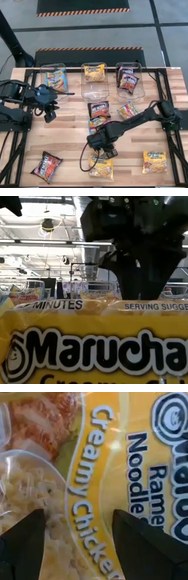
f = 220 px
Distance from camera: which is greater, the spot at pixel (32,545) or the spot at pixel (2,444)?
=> The spot at pixel (2,444).
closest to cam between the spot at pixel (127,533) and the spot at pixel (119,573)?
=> The spot at pixel (127,533).
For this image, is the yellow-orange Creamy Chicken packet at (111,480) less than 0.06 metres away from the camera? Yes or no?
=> No.
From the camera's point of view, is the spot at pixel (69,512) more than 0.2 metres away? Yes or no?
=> No.
